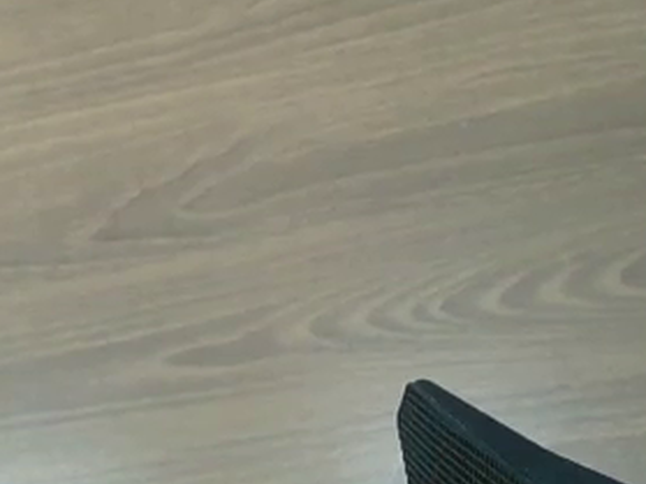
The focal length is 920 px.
Input: Pixel <563, 156>: more than 520mm from the lens or not?
Output: No
Input: Please estimate how far pixel <35, 429> lies from pixel <563, 156>. Give it in mm. Tell me briefly.
Output: That's roughly 237mm.
Input: depth from camera for pixel <35, 429>
Give it in mm. Tell me briefly.
Output: Somewhere near 349mm.
